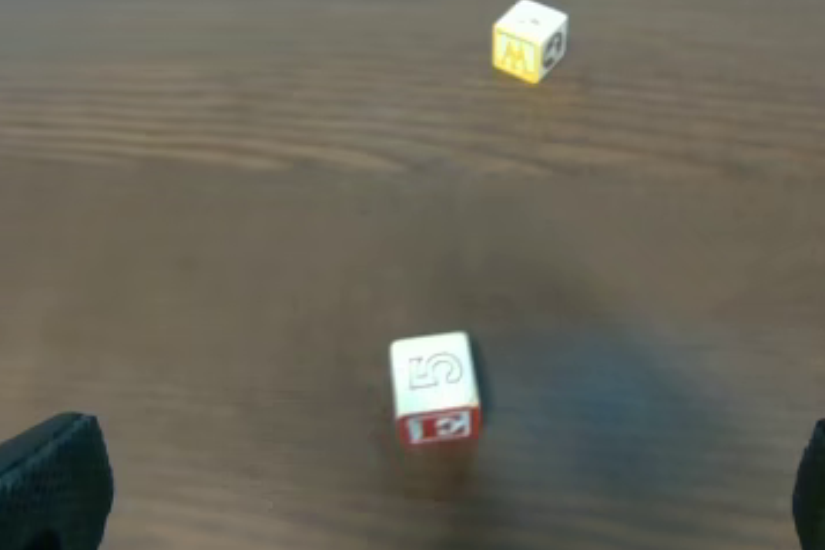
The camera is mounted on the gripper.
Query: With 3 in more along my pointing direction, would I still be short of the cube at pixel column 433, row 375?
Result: yes
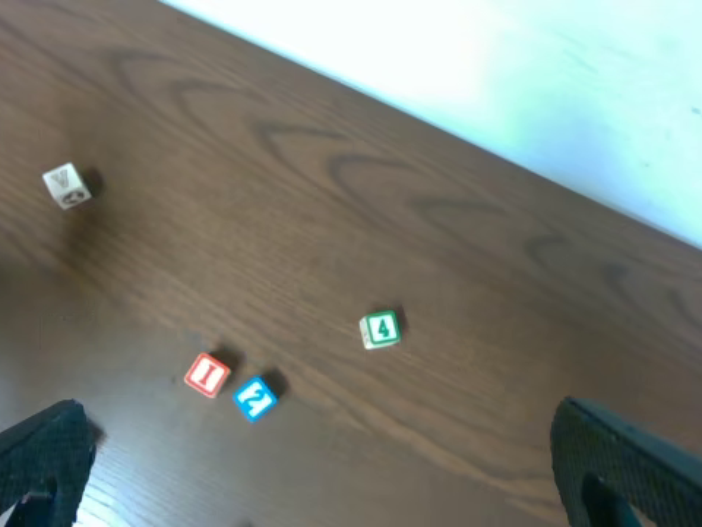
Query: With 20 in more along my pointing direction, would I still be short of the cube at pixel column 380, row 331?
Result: no
